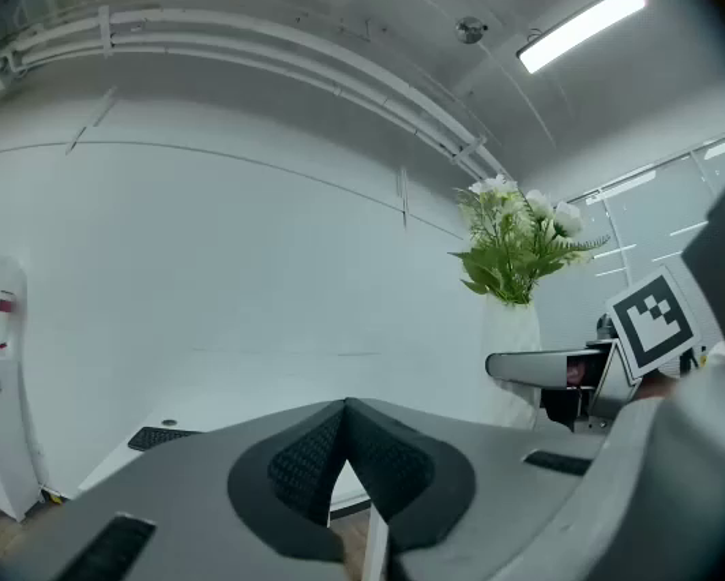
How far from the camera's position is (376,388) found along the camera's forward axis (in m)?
1.366

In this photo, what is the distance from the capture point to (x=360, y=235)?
157.1 centimetres

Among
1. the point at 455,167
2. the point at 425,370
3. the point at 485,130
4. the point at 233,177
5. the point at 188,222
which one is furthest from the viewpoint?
the point at 455,167

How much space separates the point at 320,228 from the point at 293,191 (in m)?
0.343

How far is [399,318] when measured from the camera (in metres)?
1.600

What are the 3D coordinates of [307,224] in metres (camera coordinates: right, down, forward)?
(-0.380, -0.461, 1.355)

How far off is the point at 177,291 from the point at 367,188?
5.308 feet

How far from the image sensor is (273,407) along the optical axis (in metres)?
1.000

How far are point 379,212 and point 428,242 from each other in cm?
61.3

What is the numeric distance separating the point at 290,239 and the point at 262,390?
0.939 metres

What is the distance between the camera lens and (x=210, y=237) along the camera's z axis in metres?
1.009

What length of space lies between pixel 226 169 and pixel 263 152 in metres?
0.325

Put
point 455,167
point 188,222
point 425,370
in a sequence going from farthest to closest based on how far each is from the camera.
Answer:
point 455,167 > point 425,370 > point 188,222

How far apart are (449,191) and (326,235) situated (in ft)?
6.484

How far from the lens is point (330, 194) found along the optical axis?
1.508 metres

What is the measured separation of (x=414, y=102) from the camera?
146.6 centimetres

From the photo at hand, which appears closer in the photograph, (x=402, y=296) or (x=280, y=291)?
(x=280, y=291)

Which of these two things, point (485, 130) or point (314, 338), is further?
point (485, 130)

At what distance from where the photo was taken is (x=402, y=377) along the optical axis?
1498 mm

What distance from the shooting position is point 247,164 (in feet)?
3.924

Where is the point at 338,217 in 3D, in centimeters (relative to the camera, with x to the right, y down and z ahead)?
(-17.8, -55.5, 150.0)

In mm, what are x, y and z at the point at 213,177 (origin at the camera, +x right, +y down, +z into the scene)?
(-973, -748, 1060)

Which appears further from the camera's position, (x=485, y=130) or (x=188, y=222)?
(x=485, y=130)
